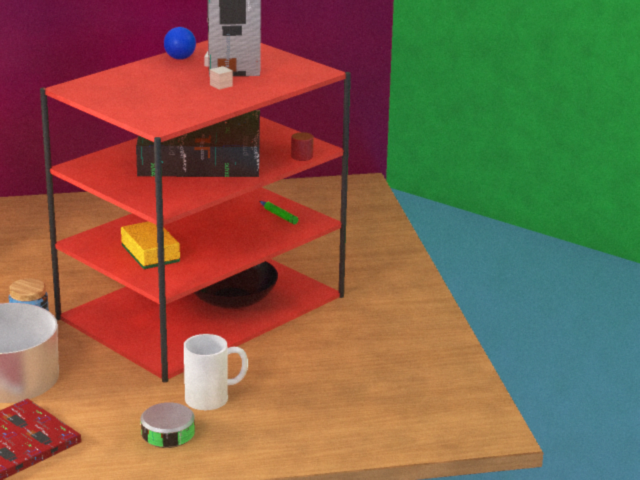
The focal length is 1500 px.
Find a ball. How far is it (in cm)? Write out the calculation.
Pixel: (179, 43)
Edges: (180, 27), (180, 59)
Size in pixels = 59 − 27 = 32 px
Physical size ≈ 5.6 cm
Depth = focal length × physical size / size in pixels = 1500 × 5.6 / 32 = 262.5 cm
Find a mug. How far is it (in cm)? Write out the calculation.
Pixel: (209, 371)
Edges: (216, 335), (216, 408)
Size in pixels = 408 − 335 = 73 px
Physical size ≈ 11.9 cm
Depth = focal length × physical size / size in pixels = 1500 × 11.9 / 73 = 244.5 cm
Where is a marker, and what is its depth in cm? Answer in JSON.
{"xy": [280, 212], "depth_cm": 274.3}
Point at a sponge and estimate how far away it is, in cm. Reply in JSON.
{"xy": [145, 244], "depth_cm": 256.3}
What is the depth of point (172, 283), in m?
2.515
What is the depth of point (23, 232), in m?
3.022
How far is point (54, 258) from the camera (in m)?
2.650
